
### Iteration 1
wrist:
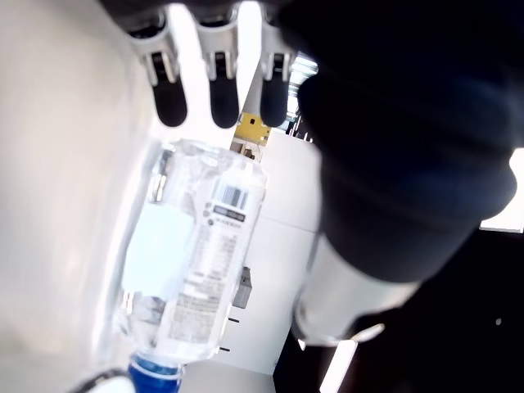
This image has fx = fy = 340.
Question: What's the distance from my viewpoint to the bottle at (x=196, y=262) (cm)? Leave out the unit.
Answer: 14.6

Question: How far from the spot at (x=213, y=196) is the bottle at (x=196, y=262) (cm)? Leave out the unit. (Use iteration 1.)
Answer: 3.0

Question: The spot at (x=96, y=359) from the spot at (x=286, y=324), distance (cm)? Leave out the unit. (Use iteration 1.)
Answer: 563.6


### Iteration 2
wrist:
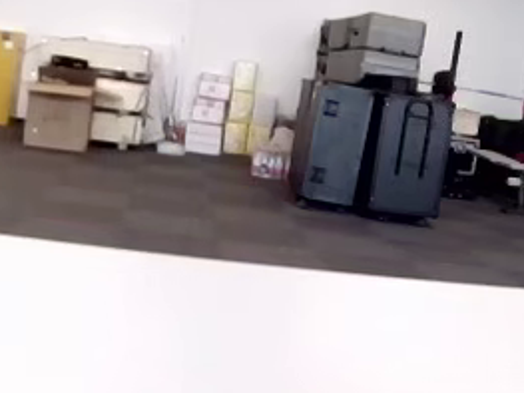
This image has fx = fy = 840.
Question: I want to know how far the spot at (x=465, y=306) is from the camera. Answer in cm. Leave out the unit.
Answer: 51.5

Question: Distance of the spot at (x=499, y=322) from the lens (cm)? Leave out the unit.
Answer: 48.3

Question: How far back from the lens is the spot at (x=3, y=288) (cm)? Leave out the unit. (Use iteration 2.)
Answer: 43.4

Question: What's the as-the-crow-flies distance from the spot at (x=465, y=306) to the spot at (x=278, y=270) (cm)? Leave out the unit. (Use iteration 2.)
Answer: 12.4

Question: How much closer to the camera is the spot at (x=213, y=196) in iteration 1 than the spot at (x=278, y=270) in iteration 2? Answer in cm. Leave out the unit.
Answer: 39.8

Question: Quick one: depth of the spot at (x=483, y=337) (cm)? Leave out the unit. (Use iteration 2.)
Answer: 45.2

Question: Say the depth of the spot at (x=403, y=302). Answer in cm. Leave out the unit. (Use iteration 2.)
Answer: 50.9

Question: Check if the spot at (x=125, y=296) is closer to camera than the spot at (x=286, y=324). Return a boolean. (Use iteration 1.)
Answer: True

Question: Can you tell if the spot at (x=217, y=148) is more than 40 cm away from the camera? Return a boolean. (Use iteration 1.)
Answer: False

